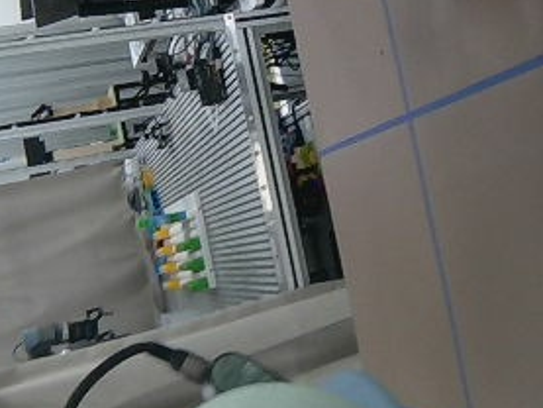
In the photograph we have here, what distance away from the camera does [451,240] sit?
1075 millimetres

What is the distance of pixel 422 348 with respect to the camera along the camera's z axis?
48.89 inches

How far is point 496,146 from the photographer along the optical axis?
0.918 meters

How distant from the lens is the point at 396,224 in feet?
4.078

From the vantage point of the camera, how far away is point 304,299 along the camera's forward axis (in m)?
2.045

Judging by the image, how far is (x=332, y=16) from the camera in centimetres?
132.0

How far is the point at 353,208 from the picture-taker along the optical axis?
1.405 meters

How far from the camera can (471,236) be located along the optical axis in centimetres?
102.4
